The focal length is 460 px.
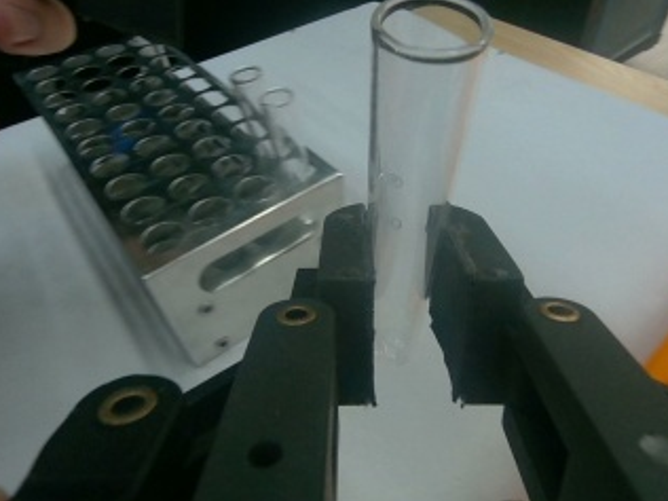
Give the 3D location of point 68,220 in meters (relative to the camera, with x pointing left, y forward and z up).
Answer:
(0.185, 0.334, 0.021)

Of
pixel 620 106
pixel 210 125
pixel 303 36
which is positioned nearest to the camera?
pixel 210 125

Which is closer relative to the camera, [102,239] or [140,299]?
[140,299]

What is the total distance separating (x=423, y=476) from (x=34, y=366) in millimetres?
210

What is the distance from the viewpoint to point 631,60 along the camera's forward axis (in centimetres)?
175.2

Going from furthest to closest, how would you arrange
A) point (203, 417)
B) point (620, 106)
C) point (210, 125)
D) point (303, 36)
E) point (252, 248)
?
point (303, 36)
point (620, 106)
point (210, 125)
point (252, 248)
point (203, 417)

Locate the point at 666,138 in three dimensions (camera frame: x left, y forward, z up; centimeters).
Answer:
(-25.8, 33.5, 8.7)

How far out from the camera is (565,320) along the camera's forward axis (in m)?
0.068

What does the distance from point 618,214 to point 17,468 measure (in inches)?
14.08

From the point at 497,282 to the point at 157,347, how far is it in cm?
22.4

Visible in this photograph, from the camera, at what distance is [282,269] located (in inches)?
9.41

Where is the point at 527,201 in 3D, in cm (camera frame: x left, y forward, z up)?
(-13.2, 30.3, 3.3)

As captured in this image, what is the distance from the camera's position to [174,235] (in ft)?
0.680

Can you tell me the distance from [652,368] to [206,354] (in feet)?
0.660

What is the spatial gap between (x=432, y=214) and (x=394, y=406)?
6.32 inches

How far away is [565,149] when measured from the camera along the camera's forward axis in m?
0.338

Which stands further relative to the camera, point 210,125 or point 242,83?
point 210,125

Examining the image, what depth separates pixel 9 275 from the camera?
0.304 m

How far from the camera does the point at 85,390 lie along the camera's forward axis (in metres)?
0.243

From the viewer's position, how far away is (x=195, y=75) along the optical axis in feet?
1.003

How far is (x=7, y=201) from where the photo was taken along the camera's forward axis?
355mm

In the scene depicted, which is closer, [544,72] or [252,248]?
[252,248]
